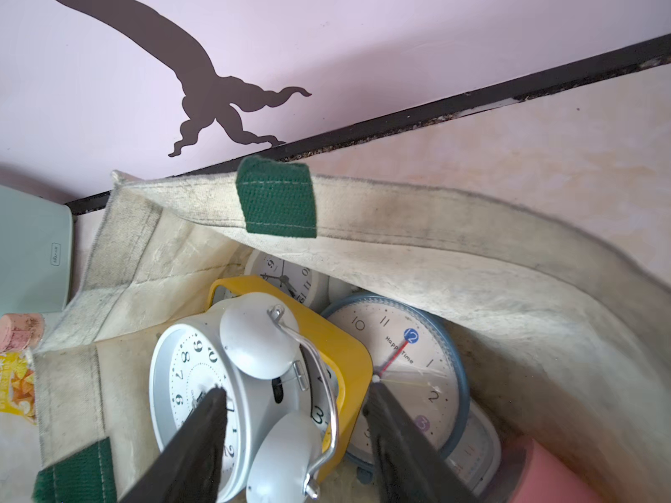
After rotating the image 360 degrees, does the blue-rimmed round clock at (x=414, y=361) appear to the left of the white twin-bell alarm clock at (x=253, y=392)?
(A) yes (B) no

(B) no

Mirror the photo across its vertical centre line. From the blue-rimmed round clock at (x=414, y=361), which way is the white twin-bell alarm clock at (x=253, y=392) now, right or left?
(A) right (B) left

(A) right

